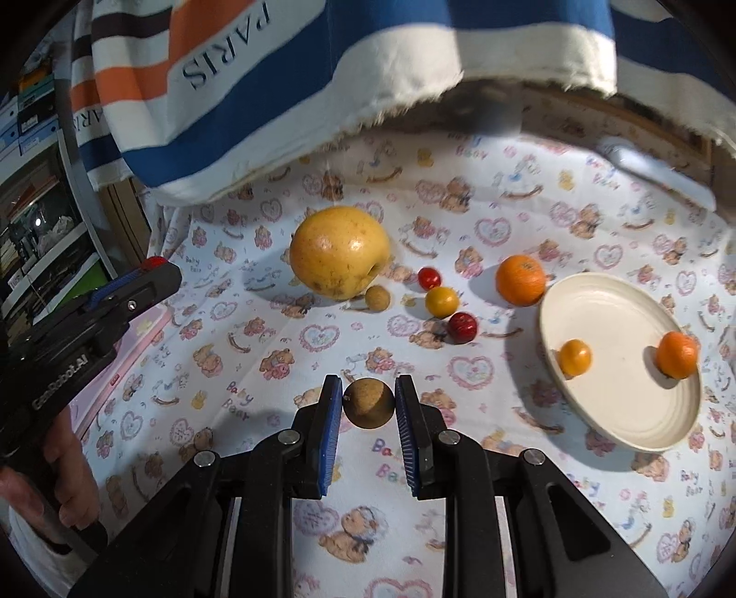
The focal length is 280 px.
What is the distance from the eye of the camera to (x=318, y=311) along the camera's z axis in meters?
0.27

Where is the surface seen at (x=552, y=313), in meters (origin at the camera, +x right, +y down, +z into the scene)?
(0.158, 0.003, 0.204)

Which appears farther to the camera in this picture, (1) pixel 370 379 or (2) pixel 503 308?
(2) pixel 503 308

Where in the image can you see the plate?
(612,313)

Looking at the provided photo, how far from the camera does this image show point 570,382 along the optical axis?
16.8 centimetres

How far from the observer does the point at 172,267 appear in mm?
131

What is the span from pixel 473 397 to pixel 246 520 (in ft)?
0.57

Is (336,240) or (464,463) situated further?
(336,240)

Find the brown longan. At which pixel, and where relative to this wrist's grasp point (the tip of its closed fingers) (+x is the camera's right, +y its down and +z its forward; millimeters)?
(369,404), offset (0, 3, -14)

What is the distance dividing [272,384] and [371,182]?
0.21m

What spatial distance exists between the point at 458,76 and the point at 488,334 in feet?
0.67

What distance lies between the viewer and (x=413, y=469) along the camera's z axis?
73 millimetres

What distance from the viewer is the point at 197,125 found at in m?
0.22

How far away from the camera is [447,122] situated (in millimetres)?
217

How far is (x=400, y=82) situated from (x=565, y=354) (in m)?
0.21

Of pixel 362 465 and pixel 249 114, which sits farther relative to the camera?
pixel 249 114

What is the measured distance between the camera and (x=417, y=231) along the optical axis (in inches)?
11.15

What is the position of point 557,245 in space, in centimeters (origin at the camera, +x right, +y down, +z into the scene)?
(18.5, -6.3, 22.5)

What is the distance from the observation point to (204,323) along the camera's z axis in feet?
0.91
